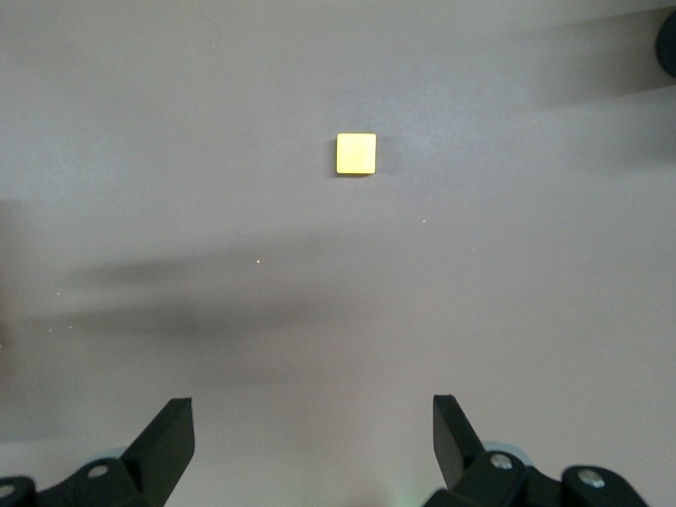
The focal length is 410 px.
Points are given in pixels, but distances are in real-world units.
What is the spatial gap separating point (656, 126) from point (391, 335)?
46.3cm

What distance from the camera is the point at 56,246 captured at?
0.604 m

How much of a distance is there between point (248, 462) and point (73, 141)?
55.6 cm

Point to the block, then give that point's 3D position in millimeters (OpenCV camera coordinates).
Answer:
[356,153], at (20, -130, 525)

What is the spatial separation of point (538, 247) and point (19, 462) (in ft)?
2.927

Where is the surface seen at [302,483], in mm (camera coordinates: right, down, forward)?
(-62, 374, 665)

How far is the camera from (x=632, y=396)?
619 millimetres

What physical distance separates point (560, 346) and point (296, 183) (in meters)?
0.460

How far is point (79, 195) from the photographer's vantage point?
58.9cm

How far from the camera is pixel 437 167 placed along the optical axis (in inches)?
22.34

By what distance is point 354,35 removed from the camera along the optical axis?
0.539m

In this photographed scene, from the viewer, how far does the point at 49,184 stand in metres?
0.587

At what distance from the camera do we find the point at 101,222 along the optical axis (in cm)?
59.6

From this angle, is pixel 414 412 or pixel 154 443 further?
pixel 414 412

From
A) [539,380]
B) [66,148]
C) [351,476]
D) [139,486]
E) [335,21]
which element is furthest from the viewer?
[351,476]

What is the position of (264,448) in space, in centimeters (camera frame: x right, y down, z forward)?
(-12.3, 31.2, 65.6)

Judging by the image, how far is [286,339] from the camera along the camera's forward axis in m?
0.620
